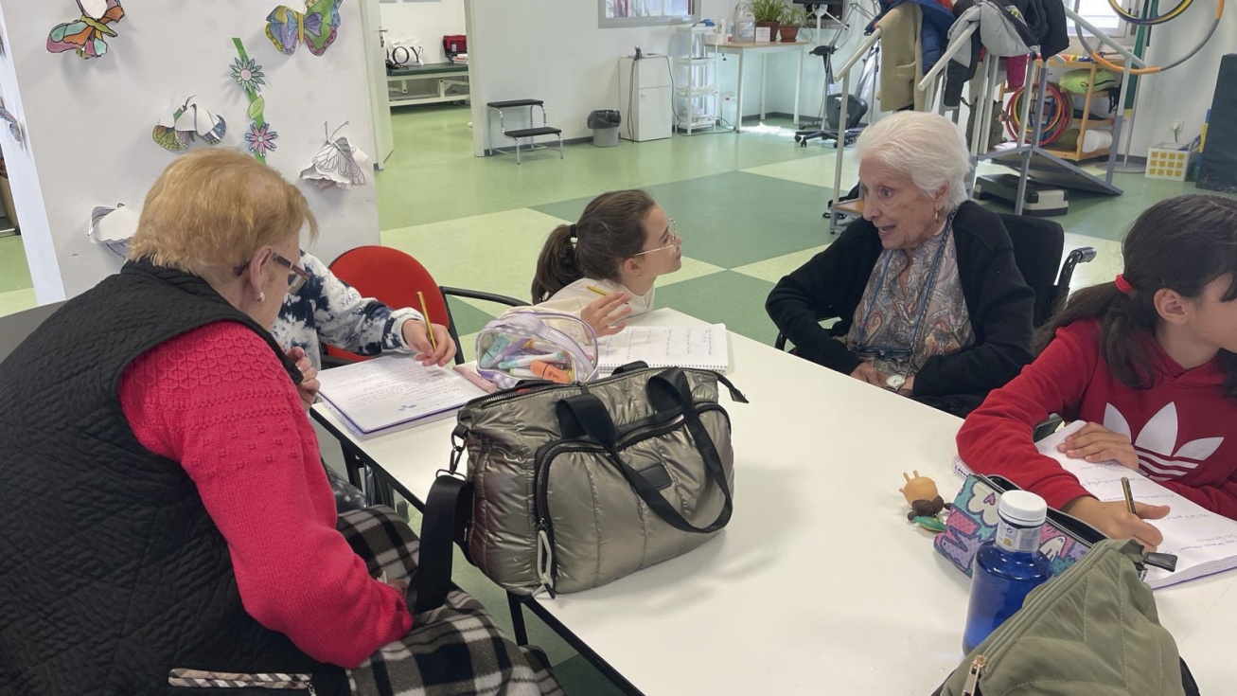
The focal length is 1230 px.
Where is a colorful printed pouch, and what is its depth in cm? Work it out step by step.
Pixel: (983, 526)
Edges: (947, 518), (1106, 538)
Span in the image = √((1106 - 947)² + (538 - 518)²) = 160 px
True span ≈ 20.3 cm
Depth = focal length × true span / span in the image = 1230 × 20.3 / 160 = 156.1 cm
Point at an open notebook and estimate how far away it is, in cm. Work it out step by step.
Pixel: (392, 391)
Edges: (318, 393), (483, 390)
Span in the image = √((483 - 318)² + (393 - 390)²) = 165 px
True span ≈ 29.0 cm
Depth = focal length × true span / span in the image = 1230 × 29.0 / 165 = 216.2 cm
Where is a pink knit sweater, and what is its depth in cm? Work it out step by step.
Pixel: (261, 488)
Edges: (172, 339), (362, 659)
Span in the image = √((362 - 172)² + (659 - 339)²) = 372 px
True span ≈ 42.3 cm
Depth = focal length × true span / span in the image = 1230 × 42.3 / 372 = 139.9 cm
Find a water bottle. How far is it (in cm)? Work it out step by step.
Pixel: (1006, 566)
Edges: (969, 651), (1033, 493)
Span in the image = √((1033 - 969)² + (651 - 493)²) = 170 px
True span ≈ 19.3 cm
Depth = focal length × true span / span in the image = 1230 × 19.3 / 170 = 139.6 cm
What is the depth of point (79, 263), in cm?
262.3
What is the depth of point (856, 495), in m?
1.79
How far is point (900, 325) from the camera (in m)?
2.59
